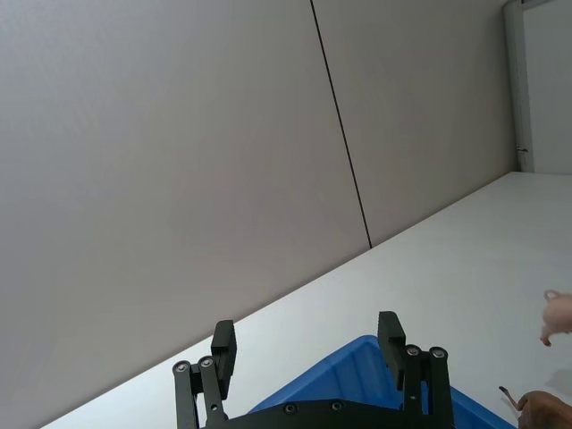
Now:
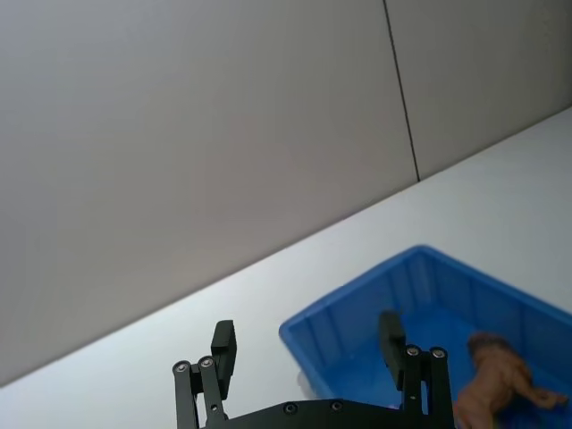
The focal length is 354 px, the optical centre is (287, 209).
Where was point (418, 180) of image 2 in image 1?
[370, 246]
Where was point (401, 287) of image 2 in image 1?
[345, 384]
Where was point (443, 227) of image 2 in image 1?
[391, 303]
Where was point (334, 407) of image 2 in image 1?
on the gripper
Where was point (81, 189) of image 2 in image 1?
out of view
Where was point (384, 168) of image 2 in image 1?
[333, 236]
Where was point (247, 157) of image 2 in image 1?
[187, 229]
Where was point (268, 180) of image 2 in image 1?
[211, 252]
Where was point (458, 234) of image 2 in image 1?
[405, 311]
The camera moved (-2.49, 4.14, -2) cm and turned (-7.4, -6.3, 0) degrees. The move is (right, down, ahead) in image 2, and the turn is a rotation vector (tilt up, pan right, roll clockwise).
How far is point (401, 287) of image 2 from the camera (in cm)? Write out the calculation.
Same point in image 1: (345, 384)
Lens distortion: small
Corrected for the turn = (345, 384) rotated by (7.4, 6.3, 0) degrees = (382, 334)
Shift in y = 334 - 287 = 47 px
Pixels from centre = 334 - 209 = 125 px
Depth = (focal length * move down - pixels from centre * move ahead) / shift = (354 * 4.14 - 125 * (-2)) / 47 = (1465.56 - (-250)) / 47 = 1715.56 / 47 = 36.5 cm
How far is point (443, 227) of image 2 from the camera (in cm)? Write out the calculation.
Same point in image 1: (391, 303)
Lens distortion: small
Corrected for the turn = (391, 303) rotated by (7.4, 6.3, 0) degrees = (432, 258)
Shift in y = 258 - 227 = 31 px
Pixels from centre = 258 - 209 = 49 px
Depth = (focal length * move down - pixels from centre * move ahead) / shift = (354 * 4.14 - 49 * (-2)) / 31 = (1465.56 - (-98)) / 31 = 1563.56 / 31 = 50.4 cm
